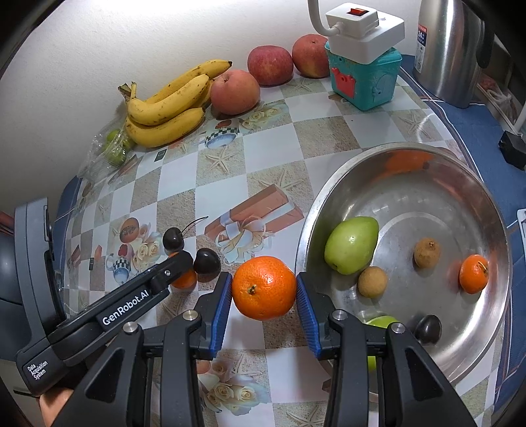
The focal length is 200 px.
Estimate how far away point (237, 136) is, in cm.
24.9
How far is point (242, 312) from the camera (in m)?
0.111
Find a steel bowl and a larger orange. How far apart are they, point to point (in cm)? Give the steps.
Steel bowl: at (417, 190), depth ≈ 16.0 cm
Larger orange: at (263, 283), depth ≈ 10.6 cm
Difference in the image plane ≈ 17.3 cm
Depth difference = 16.0 - 10.6 = 5.4 cm
Total distance = √(difference in the image plane² + depth difference²) = √(17.3² + 5.4²) = 18.1 cm
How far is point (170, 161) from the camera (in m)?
0.273
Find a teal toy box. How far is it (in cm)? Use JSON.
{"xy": [368, 86], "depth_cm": 17.1}
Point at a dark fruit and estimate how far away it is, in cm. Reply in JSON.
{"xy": [172, 239], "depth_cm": 20.8}
